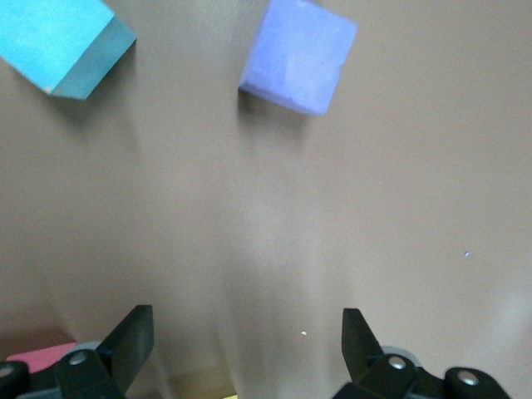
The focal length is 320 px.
Aligning the TCP with the purple cube requires a shift to the right.
Aligning the TCP with the pink block requires a shift to the left.
In the gripper's forward direction, the gap from the tips to the pink block measures 11.3 cm.
